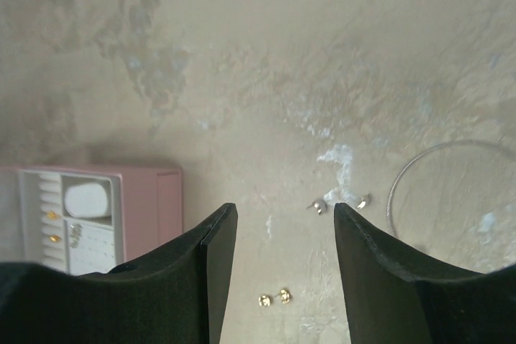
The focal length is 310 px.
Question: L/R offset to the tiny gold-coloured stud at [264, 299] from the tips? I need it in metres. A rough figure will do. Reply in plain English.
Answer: In the left-right direction, the tiny gold-coloured stud at [264, 299] is displaced from the claw by 0.02 metres left.

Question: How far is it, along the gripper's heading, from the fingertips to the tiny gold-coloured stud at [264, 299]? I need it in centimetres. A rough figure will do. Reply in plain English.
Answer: In the gripper's forward direction, the gap from the tips to the tiny gold-coloured stud at [264, 299] measures 2 centimetres.

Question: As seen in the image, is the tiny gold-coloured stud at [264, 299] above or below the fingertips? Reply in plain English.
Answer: The tiny gold-coloured stud at [264, 299] appears below the fingertips in the image.

